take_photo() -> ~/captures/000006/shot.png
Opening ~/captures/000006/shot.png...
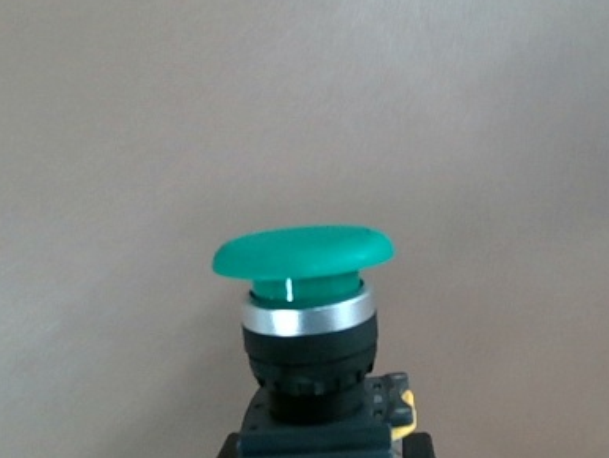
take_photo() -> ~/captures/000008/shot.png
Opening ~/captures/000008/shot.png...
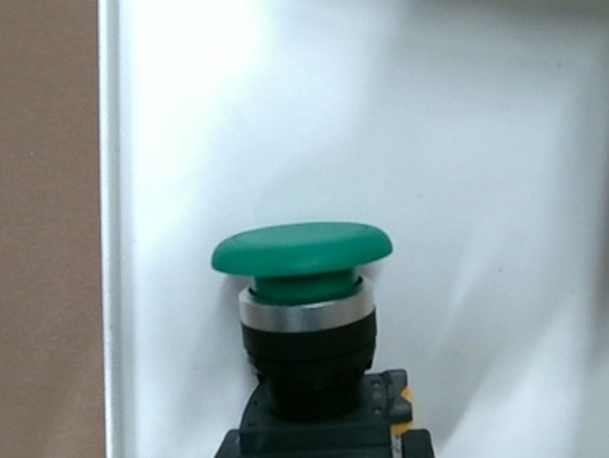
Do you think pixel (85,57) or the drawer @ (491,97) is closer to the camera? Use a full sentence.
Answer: Of pixel (85,57) and the drawer @ (491,97), the shallower in depth is the drawer @ (491,97).
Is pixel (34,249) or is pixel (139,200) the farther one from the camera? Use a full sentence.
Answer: Measured from the camera, the farther of pixel (34,249) and pixel (139,200) is pixel (34,249).
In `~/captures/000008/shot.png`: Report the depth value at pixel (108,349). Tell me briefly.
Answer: Pixel (108,349) appears at a camera distance of 212 millimeters.
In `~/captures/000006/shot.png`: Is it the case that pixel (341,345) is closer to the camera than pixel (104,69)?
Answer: yes
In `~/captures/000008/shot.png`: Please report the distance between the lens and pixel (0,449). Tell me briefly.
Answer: The image puts pixel (0,449) at a depth of 250 millimeters.
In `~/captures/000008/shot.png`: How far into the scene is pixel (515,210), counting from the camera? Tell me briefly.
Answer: The depth of pixel (515,210) is 159 millimeters.
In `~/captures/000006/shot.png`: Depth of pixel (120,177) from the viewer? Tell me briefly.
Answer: Pixel (120,177) is at a depth of 286 millimeters.
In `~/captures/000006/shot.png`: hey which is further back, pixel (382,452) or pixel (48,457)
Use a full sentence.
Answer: Between pixel (382,452) and pixel (48,457), the more distant from the lens is pixel (48,457).
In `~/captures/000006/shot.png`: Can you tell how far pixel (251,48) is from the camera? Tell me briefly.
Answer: In camera coordinates, pixel (251,48) has a depth of 272 millimeters.
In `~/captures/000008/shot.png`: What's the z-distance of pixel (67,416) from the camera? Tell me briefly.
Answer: The z-distance from the camera to pixel (67,416) is 249 millimeters.
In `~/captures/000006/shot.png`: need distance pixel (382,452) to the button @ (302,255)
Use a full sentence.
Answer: The real-world distance between pixel (382,452) and the button @ (302,255) is approximately 44 millimeters.
